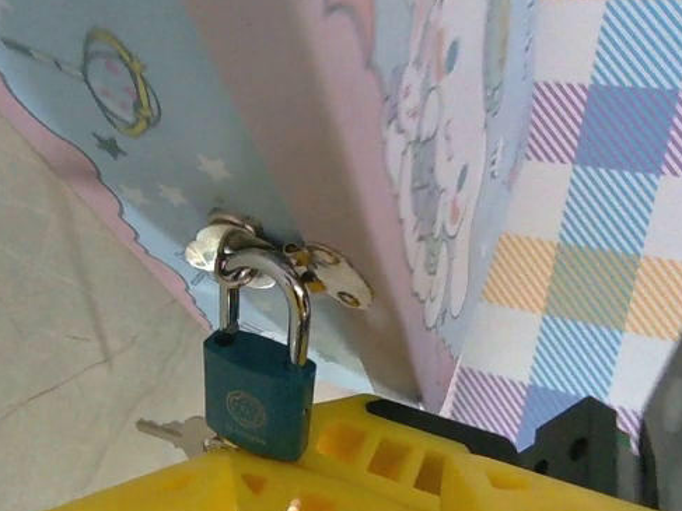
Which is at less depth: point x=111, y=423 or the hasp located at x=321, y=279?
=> the hasp located at x=321, y=279
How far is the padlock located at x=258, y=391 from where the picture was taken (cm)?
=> ~11.2 centimetres
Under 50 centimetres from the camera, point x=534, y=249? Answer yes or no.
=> no
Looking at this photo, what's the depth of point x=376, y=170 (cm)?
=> ~8.1 centimetres
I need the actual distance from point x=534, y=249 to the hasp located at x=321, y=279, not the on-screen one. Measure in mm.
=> ~597 millimetres
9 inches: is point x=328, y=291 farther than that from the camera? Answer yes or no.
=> no
